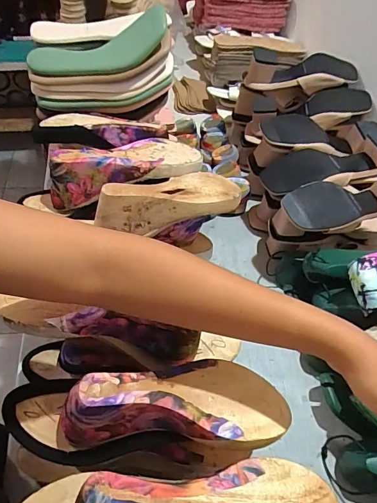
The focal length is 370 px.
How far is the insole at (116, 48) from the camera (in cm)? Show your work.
Edges: (31, 72), (168, 23)
True size ≈ 23.3 cm
Size in the image = √((168 − 31)² + (72 − 23)²) = 145 px
Distance from the camera = focal length × true size ÷ size in the image = 370 × 23.3 ÷ 145 = 59.5 cm
